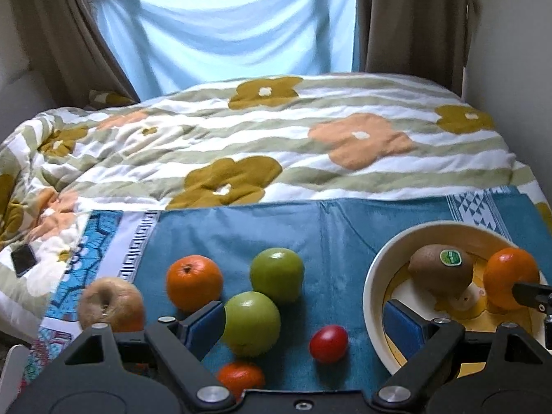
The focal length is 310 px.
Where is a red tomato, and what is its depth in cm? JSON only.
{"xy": [328, 345], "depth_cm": 23.7}
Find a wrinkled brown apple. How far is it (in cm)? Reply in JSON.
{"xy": [113, 300], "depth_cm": 23.6}
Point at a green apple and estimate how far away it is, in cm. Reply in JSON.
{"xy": [252, 323], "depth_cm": 23.4}
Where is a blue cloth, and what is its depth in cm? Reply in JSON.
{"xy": [276, 16], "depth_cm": 118.3}
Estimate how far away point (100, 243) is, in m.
0.359
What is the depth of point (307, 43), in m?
1.294
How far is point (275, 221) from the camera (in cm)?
36.5
